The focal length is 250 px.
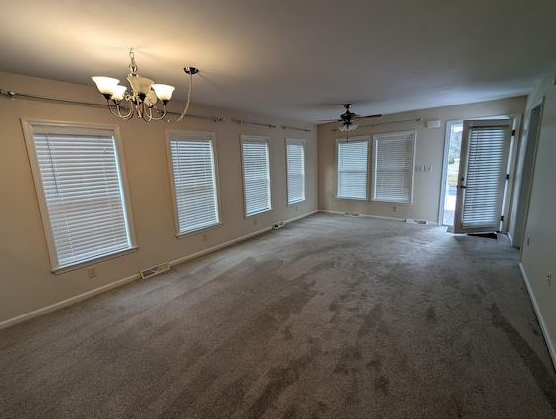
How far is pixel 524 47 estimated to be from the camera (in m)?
2.26

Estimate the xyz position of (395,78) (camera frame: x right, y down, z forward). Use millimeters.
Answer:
(1381, -1558, 2930)

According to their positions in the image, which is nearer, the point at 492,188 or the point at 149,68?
the point at 149,68

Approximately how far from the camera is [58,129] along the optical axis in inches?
97.8

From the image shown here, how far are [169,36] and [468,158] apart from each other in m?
5.08

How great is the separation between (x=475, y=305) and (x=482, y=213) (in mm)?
2946

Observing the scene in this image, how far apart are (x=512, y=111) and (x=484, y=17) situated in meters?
3.94

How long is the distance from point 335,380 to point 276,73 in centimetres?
281

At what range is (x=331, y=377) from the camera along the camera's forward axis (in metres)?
1.79

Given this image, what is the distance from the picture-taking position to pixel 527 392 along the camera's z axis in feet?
5.52

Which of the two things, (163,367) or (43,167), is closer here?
(163,367)

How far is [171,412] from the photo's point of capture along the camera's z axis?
5.11 ft

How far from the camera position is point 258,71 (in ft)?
8.23

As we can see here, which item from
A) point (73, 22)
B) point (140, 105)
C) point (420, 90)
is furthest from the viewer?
point (420, 90)

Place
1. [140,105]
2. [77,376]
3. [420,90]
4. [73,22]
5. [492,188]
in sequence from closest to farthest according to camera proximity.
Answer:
1. [73,22]
2. [77,376]
3. [140,105]
4. [420,90]
5. [492,188]

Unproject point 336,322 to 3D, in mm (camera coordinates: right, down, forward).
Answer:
(548, 1070, 2372)

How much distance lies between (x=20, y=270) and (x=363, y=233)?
16.7 ft

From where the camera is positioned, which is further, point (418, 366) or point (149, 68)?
point (149, 68)

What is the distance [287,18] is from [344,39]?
0.56 m

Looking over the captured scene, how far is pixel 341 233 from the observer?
202 inches

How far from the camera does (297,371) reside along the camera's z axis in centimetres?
184

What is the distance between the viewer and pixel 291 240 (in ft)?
15.7

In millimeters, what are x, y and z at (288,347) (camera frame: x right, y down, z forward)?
(85, 1148, 2076)
